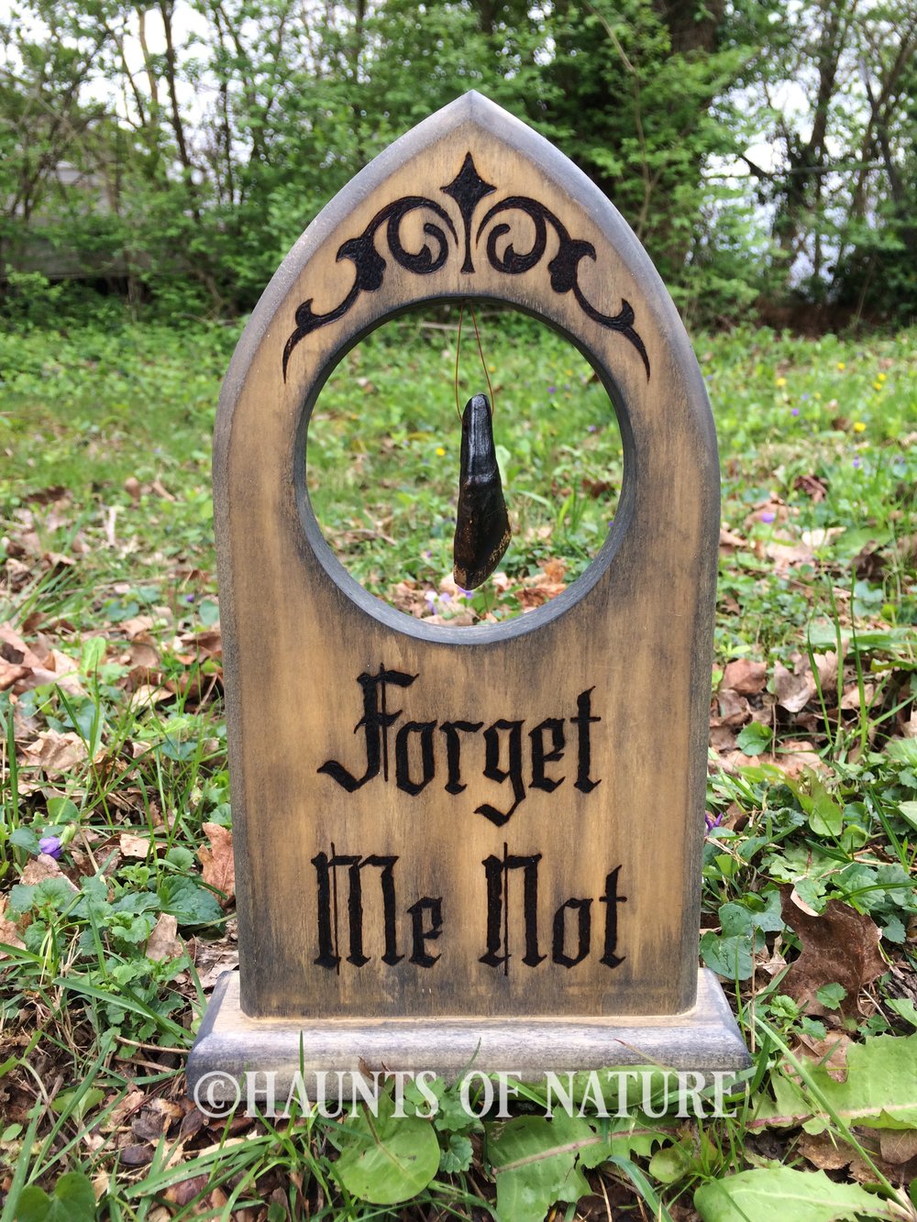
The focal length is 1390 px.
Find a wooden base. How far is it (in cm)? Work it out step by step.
Pixel: (451, 1046)
Endpoints: (193, 1051), (740, 1037)
Span in the image = sqrt((740 - 193)**2 + (1051 - 1037)**2) = 547 px
Physical span ~ 20.2 cm
Distance from the camera = focal length * physical span / span in the image = 1390 * 20.2 / 547 = 51.3 cm
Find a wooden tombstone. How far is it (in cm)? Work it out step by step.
Pixel: (497, 731)
Endpoints: (468, 1061), (475, 93)
Span in the image = sqrt((475 - 468)**2 + (1061 - 93)**2) = 968 px
Physical span ~ 35.1 cm
Distance from the camera = focal length * physical span / span in the image = 1390 * 35.1 / 968 = 50.4 cm
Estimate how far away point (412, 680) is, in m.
0.501
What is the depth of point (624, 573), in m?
0.490
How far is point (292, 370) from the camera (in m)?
0.478
